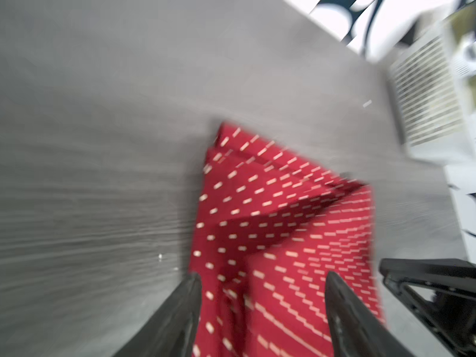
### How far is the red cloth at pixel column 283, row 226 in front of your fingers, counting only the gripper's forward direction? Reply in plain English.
In the gripper's forward direction, the gap from the tips to the red cloth at pixel column 283, row 226 measures 0.078m.

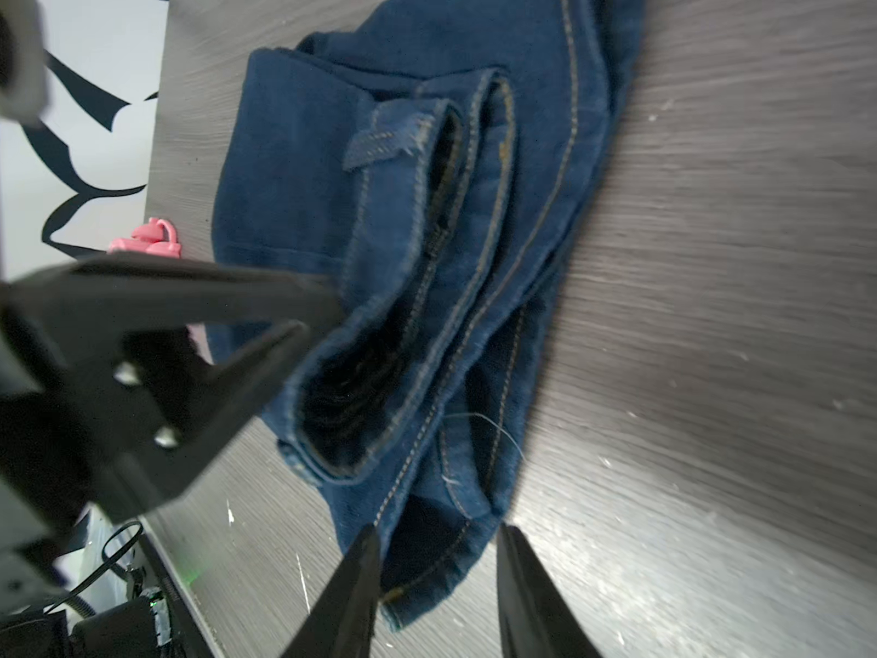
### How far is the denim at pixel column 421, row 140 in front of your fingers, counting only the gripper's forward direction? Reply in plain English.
In the gripper's forward direction, the gap from the tips to the denim at pixel column 421, row 140 measures 0.113m.

